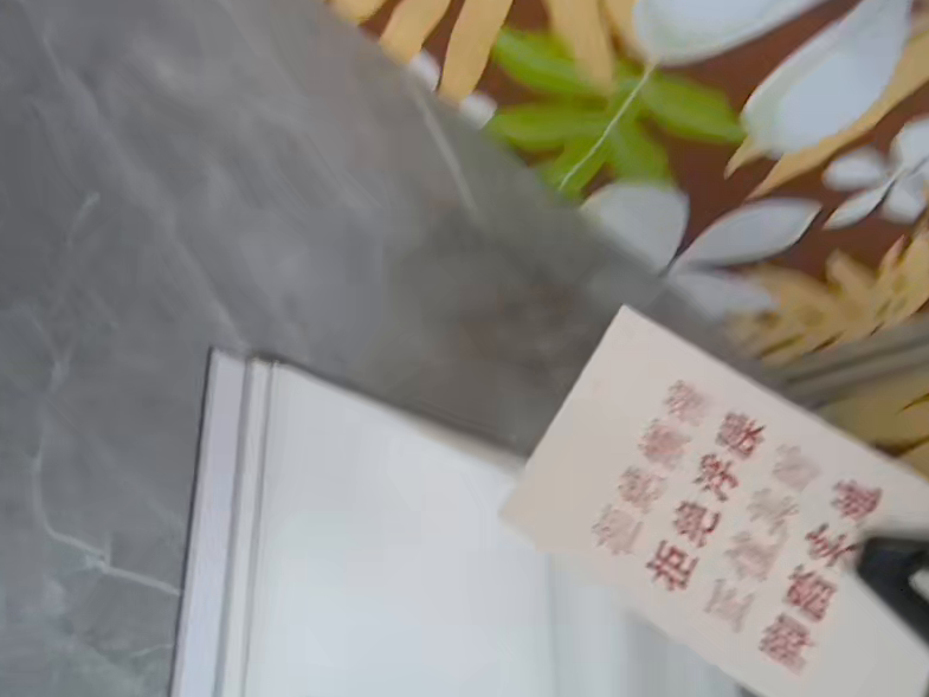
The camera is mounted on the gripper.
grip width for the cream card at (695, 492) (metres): 0.090
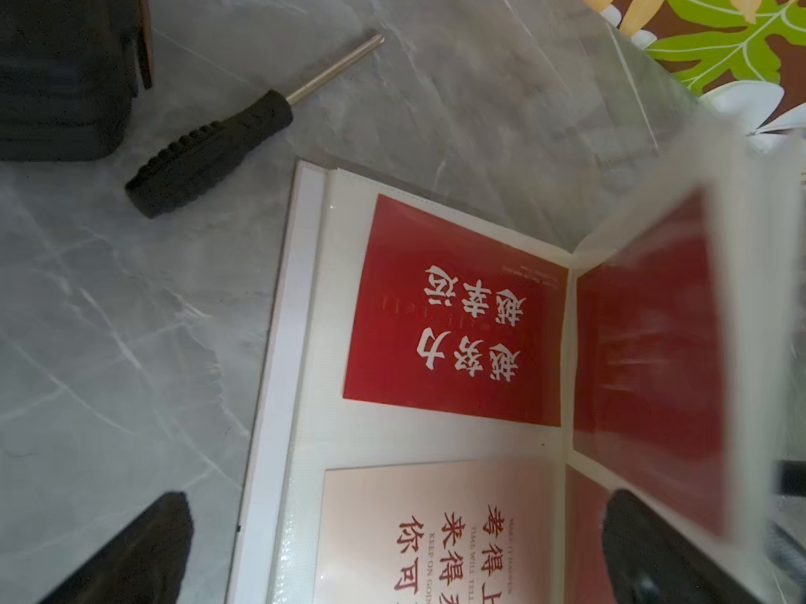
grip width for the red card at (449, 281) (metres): 0.096
